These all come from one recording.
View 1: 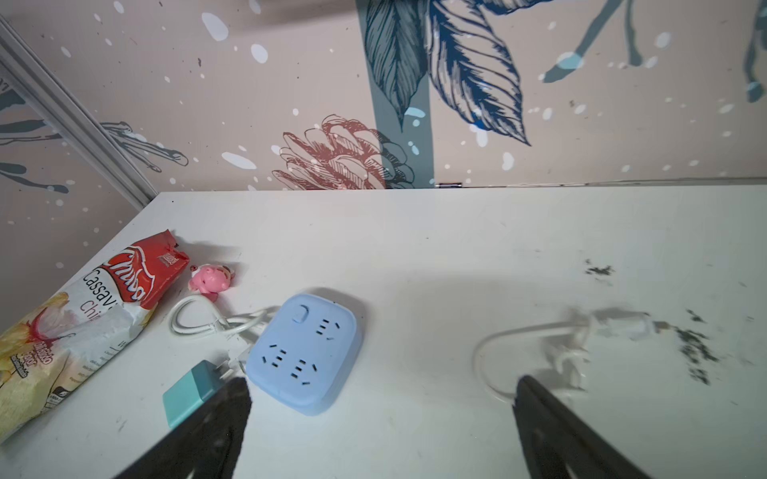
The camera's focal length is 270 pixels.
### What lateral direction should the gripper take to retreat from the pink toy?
Right.

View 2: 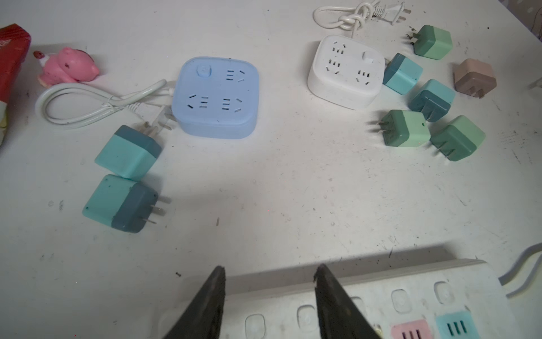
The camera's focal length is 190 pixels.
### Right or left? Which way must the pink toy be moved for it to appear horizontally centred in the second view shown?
Right.

